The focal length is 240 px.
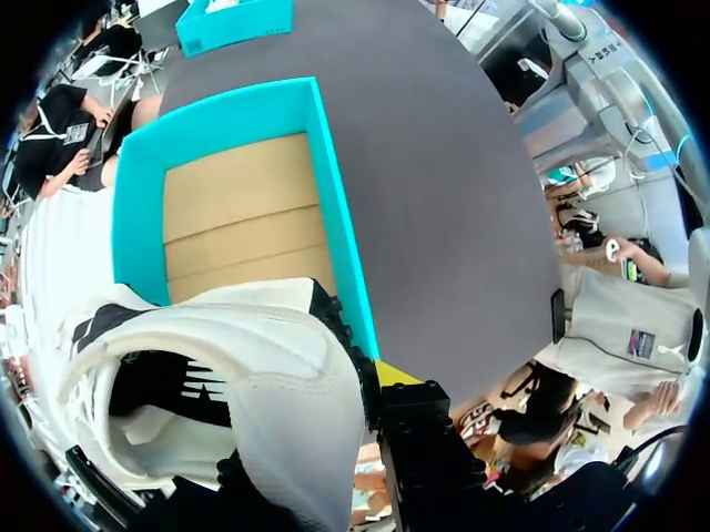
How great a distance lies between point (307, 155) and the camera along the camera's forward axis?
1.180 ft

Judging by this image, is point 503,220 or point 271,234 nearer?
point 271,234

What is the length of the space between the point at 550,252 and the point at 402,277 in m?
0.498

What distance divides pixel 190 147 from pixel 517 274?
2.341ft

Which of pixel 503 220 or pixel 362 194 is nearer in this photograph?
pixel 362 194

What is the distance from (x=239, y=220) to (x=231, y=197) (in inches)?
1.68

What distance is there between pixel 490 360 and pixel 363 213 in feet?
1.369

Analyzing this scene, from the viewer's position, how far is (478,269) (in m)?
0.428

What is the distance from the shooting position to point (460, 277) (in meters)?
0.417

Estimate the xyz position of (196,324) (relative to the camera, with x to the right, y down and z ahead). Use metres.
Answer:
(-0.053, 0.018, 0.065)

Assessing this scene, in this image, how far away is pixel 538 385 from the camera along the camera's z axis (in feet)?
3.749

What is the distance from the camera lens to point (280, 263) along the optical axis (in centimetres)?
34.6

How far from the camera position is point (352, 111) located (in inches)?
15.22

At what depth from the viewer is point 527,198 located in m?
0.479

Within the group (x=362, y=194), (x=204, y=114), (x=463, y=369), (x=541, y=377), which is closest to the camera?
(x=204, y=114)

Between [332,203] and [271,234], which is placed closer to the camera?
[332,203]

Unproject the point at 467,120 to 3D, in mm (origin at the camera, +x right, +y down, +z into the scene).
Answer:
(289, -382, 450)

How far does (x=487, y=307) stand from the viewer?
0.430 metres

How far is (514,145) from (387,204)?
0.482 meters

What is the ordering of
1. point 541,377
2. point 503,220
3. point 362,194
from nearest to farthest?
point 362,194, point 503,220, point 541,377

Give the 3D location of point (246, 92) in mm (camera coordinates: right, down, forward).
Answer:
(-139, -235, 217)

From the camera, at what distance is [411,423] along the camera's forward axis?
0.067 metres

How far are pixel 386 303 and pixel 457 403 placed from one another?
0.289 metres
